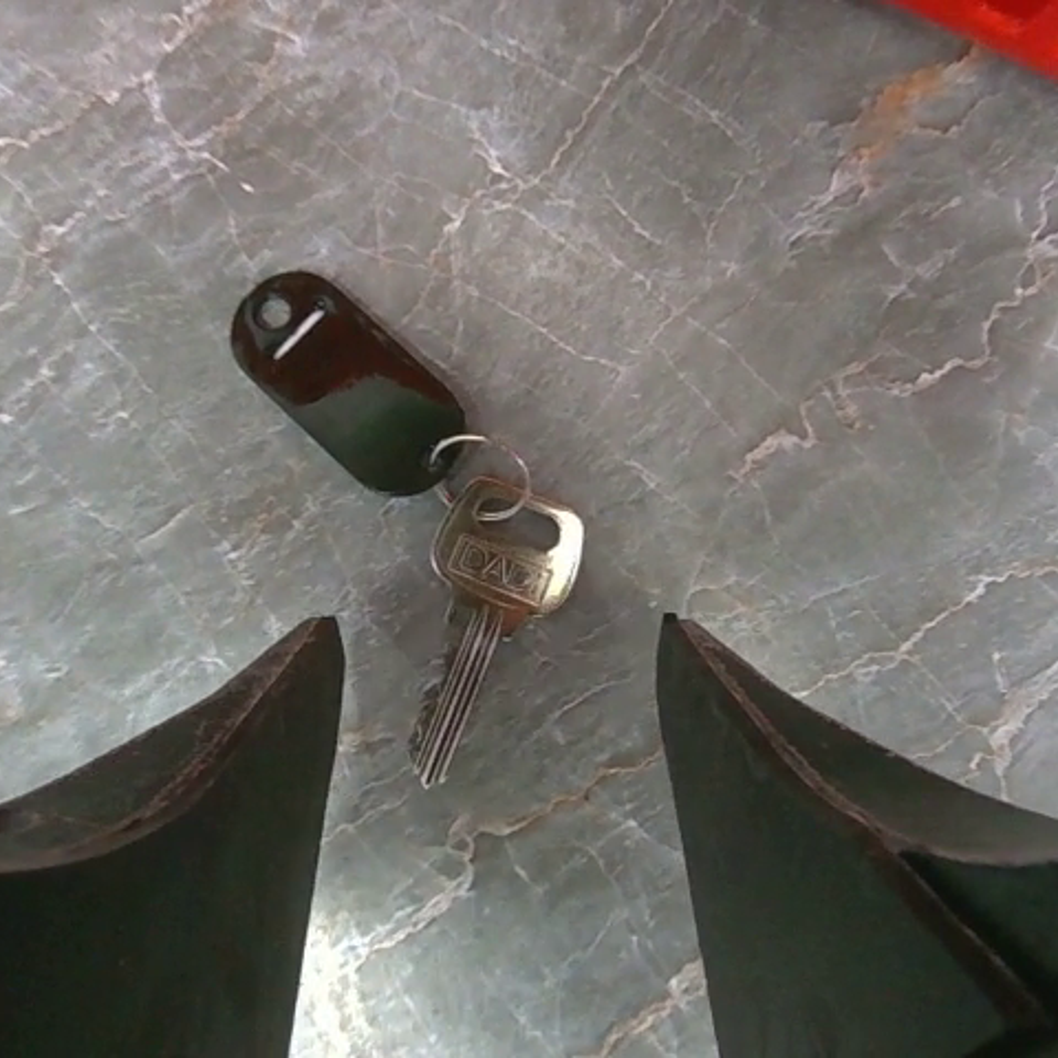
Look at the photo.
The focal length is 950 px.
- I need the length of the black key tag. I need it in millimeters. Tell me briefly.
- Around 47 mm long.
- Say how far the silver key at pixel column 512, row 578 is from the black key tag at pixel column 338, row 373. I need it in millimeters. Answer in a sentence.
- They're about 46 mm apart.
- What distance is the silver key from the camera at? I need it in millimeters. Tell me briefly.
- Close to 164 mm.
- Determine the physical width of the black key tag. I need it in millimeters. Tell me briefly.
- Around 22 mm across.
- The black key tag is how far from the camera? I need it in millimeters. Tell me briefly.
- 164 mm, roughly.
